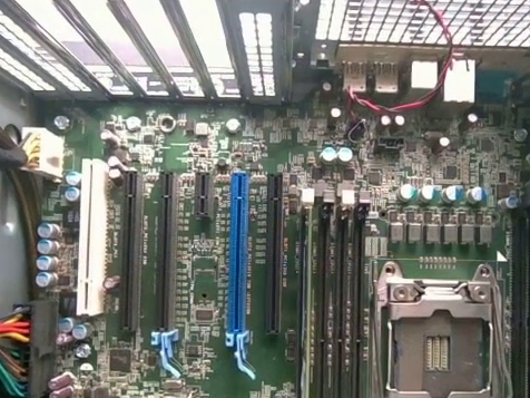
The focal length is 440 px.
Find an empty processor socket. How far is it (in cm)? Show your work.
Location: (435, 353)
Opposite edges: (376, 349), (499, 352)
Apparent size = √((499 − 376)² + (352 − 349)²) = 123 px
Physical size ≈ 7.3 cm
Distance = focal length × physical size ÷ apparent size = 440 × 7.3 ÷ 123 = 26.1 cm
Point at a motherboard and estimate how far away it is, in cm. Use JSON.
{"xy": [196, 254], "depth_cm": 25.7}
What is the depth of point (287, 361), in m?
0.255
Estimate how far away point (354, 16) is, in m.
0.202
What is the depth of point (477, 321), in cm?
25.6
